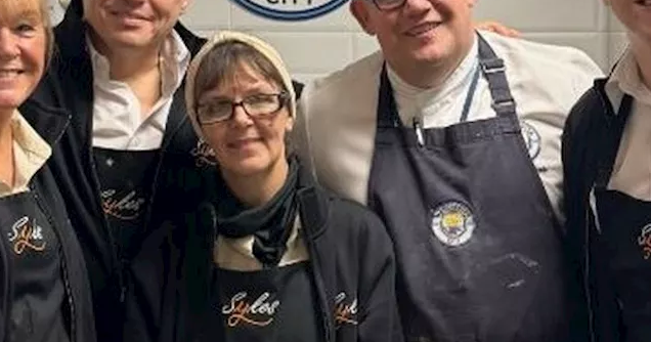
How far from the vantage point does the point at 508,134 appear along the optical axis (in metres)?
2.02

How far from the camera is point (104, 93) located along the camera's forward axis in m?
2.00

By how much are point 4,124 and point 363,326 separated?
590 mm

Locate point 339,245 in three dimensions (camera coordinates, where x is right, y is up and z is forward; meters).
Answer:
(0.02, -0.11, 1.86)

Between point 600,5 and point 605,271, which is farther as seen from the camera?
point 600,5

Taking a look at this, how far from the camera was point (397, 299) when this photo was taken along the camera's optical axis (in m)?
1.94

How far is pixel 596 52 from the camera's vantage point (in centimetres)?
283

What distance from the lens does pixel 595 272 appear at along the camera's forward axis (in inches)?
74.8

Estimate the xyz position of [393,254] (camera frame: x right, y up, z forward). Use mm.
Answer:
(106, -129, 1919)

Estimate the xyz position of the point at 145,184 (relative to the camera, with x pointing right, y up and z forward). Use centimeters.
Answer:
(-28, -2, 197)

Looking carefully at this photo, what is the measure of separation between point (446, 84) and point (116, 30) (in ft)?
1.76

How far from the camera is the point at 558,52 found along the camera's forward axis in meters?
2.18

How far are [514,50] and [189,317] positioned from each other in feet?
2.41

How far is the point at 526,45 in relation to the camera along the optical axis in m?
2.16

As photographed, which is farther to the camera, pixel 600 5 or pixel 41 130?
pixel 600 5

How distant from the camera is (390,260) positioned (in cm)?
189

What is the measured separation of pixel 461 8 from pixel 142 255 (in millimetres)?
641

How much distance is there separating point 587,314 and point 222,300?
59 centimetres

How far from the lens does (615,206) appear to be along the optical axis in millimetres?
1832

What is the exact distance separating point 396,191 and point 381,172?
5 cm
